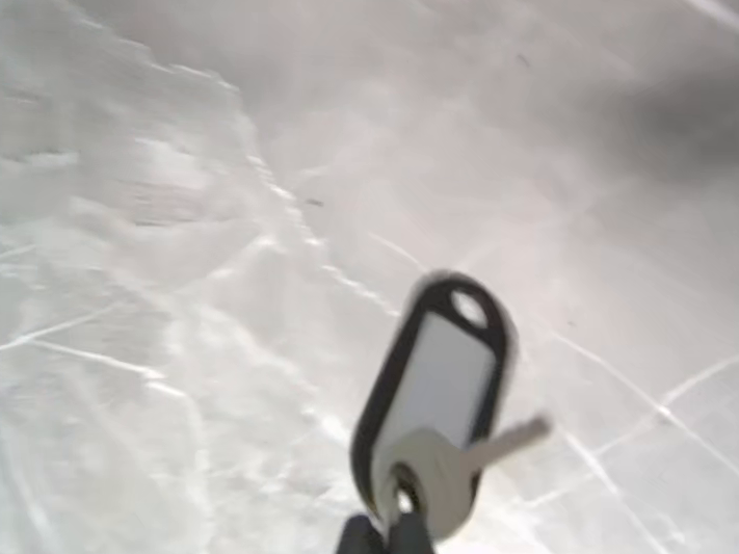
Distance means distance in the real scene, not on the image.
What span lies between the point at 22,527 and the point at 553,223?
10.68 inches

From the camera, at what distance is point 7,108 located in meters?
0.320

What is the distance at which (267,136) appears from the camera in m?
0.227

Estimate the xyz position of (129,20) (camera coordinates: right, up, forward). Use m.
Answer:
(-0.094, 0.096, 0.265)

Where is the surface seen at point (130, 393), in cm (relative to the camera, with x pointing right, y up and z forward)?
(-9.0, -3.8, 27.7)

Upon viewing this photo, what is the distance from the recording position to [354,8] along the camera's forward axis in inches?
8.00

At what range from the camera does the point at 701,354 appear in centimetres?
15.8

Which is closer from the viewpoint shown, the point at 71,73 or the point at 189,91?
the point at 189,91

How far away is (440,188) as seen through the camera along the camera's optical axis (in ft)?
0.630

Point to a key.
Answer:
[439,470]

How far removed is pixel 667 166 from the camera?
15.7cm

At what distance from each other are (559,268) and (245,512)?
0.437 feet

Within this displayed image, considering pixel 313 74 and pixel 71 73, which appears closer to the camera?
pixel 313 74

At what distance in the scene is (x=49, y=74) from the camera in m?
0.299

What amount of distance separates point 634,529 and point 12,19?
315mm

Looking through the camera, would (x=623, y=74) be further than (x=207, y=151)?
No

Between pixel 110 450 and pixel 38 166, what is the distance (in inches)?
4.64

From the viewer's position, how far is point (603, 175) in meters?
0.166
